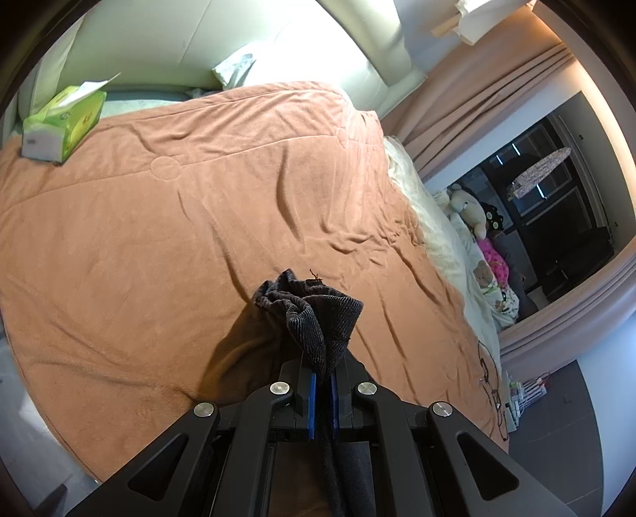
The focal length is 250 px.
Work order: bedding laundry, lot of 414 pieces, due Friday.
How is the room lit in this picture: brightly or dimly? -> Brightly lit
Estimate the camera's range to the surface at (131, 352). I need it in cm. No need to be exact. Answer in a sentence. -> It's roughly 16 cm from the lens.
Can you measure the surface at (312, 72) to the brown blanket at (179, 239)? I need it in cm. No need to be exact. Tell me briefly. -> Looks like 54 cm.
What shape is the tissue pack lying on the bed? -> It is roughly a rectangular block.
Determine whether the surface at (312, 72) or the brown blanket at (179, 239) is closer to the camera. Tell me briefly. -> Closer: the brown blanket at (179, 239)
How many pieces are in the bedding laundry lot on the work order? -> 414 pieces
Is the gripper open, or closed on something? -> It is closed on a piece of dark fabric.
Depth to the surface at (430, 360), please. I need it in cm. No need to be exact. Tell me briefly. -> 53 cm or so.
